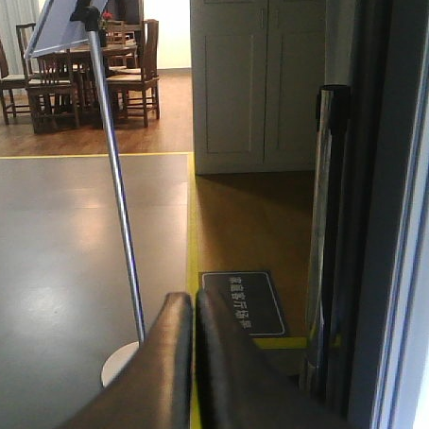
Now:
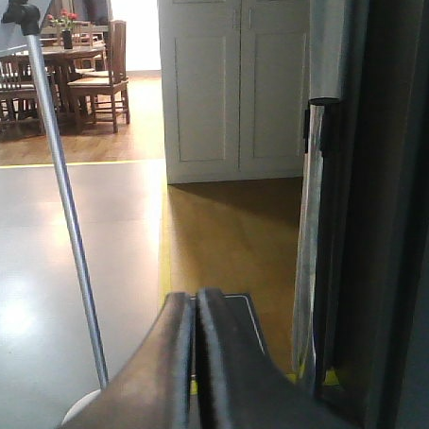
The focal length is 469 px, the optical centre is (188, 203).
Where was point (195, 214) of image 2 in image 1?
[220, 202]
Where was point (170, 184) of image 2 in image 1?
[198, 174]
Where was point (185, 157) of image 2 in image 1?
[212, 149]
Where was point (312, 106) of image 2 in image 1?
[323, 91]
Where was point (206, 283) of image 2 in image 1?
[229, 261]
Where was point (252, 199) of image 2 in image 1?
[275, 189]
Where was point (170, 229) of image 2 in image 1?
[197, 214]
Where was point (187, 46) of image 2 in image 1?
[217, 44]
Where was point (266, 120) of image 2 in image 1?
[291, 115]
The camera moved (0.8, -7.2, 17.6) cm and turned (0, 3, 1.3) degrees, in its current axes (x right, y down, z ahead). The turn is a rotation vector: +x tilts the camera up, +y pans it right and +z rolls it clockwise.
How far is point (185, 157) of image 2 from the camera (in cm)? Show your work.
Same point in image 1: (212, 149)
Lens distortion: small
Corrected for the turn = (212, 149) rotated by (0, -3, -1.3) degrees = (186, 149)
Shift in y = 149 - 157 = -8 px, too small to triangulate
Estimated depth ~ 304.0 cm
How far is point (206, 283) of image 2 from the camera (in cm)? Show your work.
Same point in image 1: (229, 261)
Lens distortion: small
Corrected for the turn = (229, 261) rotated by (0, -3, -1.3) degrees = (206, 260)
Shift in y = 260 - 283 = -23 px
Pixels from centre = 260 - 203 = 57 px
Depth = (focal length * move down - pixels from centre * move ahead) / shift = (469 * (-7.2) - 57 * 17.6) / (-23) = (-3376.8 - 1003.2) / (-23) = -4380 / (-23) = 190.4 cm
